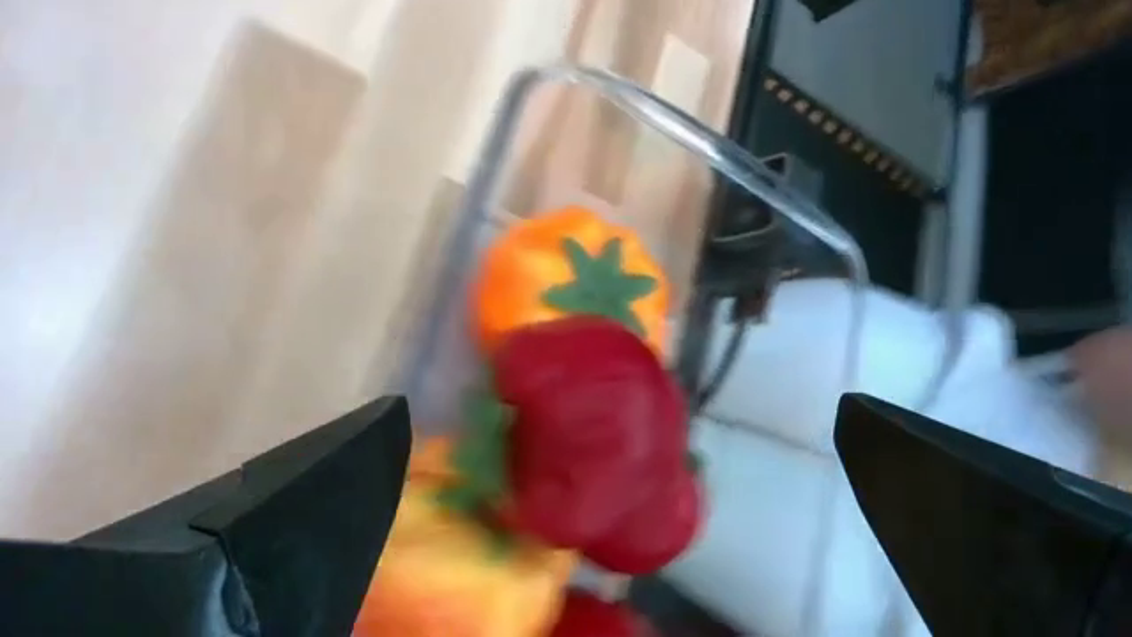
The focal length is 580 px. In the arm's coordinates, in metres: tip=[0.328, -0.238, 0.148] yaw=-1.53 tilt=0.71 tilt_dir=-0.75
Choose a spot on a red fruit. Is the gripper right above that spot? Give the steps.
Red fruit: at (593, 445)
Spot straight below the gripper: (480, 413)
Error right in the picture ≈ 0.023 m
Error up in the picture ≈ -0.008 m
Picture right, in the arm's axes = (cos(yaw), sin(yaw)) = (cos(-1.53), sin(-1.53)) = (0.041, -0.999)
Picture up, in the arm's axes = (-sin(yaw), cos(yaw)) = (0.999, 0.041)
Move = error right · picture right + error up · picture up = 0.023 · (0.041, -0.999) + (-0.008) · (0.999, 0.041) = (-0.007, -0.023) m
Goal = tip + move = (0.328, -0.238) + (-0.007, -0.023) = (0.321, -0.261) m
Distance to move = √((-0.007)² + (-0.023)²) = 0.024 m
Lined up (within 0.02 m)? 0.024 ≥ 0.02, so no
